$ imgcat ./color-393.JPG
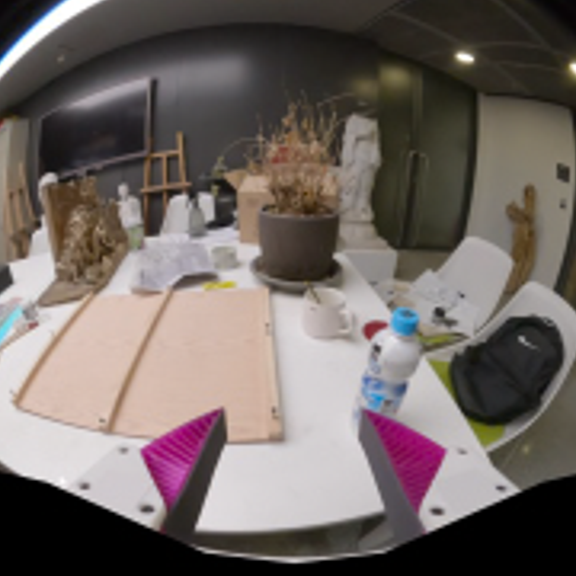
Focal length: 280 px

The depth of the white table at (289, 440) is 353mm.
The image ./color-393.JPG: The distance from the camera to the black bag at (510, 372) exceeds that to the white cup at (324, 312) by 91mm.
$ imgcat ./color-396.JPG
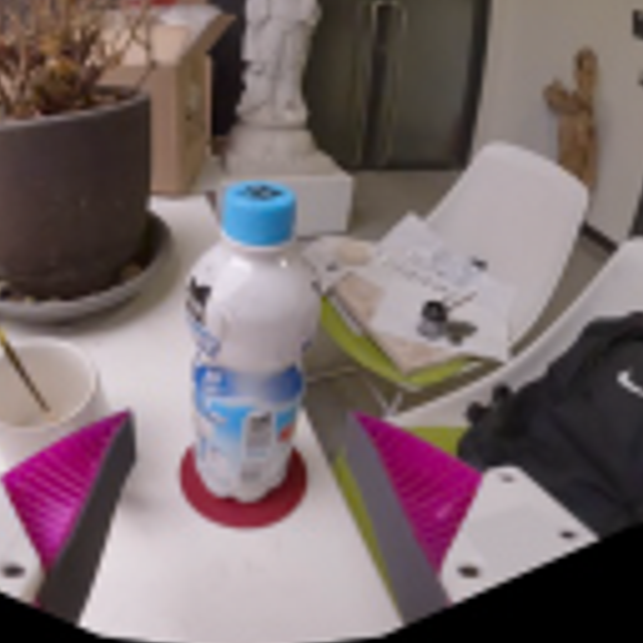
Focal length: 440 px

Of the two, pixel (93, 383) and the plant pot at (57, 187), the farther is the plant pot at (57, 187).
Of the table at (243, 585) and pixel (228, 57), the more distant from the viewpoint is pixel (228, 57).
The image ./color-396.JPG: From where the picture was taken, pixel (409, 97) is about 3094mm away.
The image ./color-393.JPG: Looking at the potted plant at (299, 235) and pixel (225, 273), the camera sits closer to the potted plant at (299, 235).
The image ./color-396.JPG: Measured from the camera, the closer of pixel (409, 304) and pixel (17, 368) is pixel (17, 368).
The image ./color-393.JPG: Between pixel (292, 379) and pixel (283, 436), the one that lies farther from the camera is pixel (292, 379).
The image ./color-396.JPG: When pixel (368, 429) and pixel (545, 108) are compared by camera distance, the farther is pixel (545, 108).
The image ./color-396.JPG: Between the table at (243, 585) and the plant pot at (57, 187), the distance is 344mm.
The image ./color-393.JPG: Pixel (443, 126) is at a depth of 2781mm.
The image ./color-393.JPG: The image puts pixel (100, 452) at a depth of 289mm.
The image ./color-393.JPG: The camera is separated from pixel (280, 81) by 2190mm.
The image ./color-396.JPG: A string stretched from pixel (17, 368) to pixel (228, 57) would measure 2564mm.
